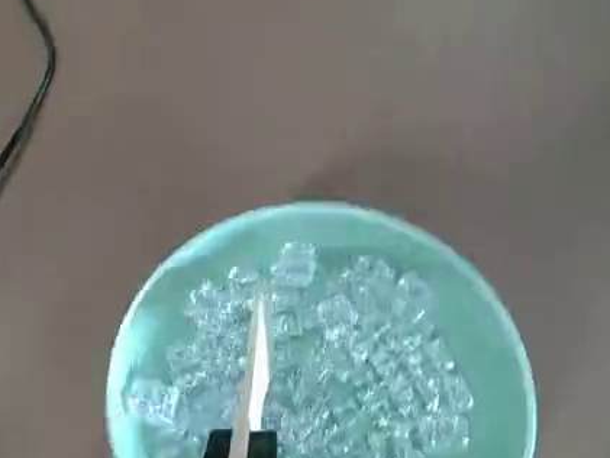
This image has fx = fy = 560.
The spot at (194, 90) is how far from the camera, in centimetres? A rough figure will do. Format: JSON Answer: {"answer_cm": 35}
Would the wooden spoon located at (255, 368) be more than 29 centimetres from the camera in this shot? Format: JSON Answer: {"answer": false}
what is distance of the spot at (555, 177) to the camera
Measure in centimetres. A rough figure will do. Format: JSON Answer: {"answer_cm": 34}
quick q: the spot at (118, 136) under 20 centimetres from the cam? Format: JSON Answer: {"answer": false}
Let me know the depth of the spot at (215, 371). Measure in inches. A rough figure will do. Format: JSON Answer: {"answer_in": 12}
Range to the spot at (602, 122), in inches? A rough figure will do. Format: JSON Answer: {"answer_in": 13}
